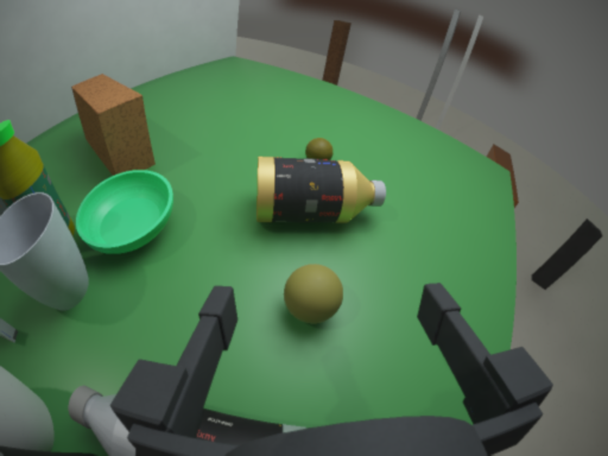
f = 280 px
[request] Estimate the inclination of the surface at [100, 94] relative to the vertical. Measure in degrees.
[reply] 90°
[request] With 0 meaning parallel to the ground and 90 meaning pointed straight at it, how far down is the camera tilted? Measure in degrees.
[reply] 48°
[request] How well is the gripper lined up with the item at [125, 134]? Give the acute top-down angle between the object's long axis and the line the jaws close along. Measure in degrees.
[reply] 38°
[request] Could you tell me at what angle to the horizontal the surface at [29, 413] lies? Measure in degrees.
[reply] 80°
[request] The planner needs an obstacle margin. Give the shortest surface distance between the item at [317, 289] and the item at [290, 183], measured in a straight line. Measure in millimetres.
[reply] 59 mm
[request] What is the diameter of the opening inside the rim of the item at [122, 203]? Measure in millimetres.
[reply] 108 mm
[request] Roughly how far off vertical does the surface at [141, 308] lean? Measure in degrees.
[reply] 90°
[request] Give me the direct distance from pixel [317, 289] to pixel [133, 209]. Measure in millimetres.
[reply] 230 mm
